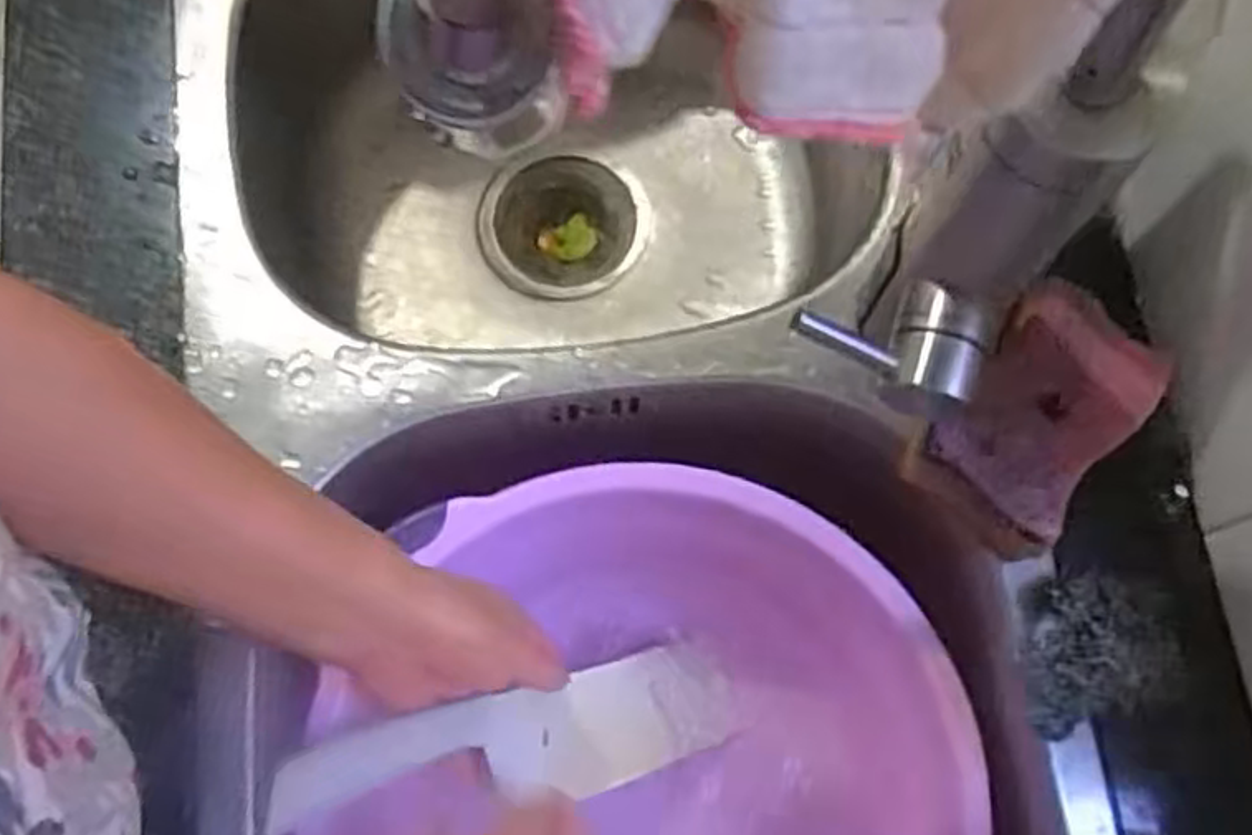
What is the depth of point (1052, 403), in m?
0.465
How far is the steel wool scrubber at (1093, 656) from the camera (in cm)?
47.7
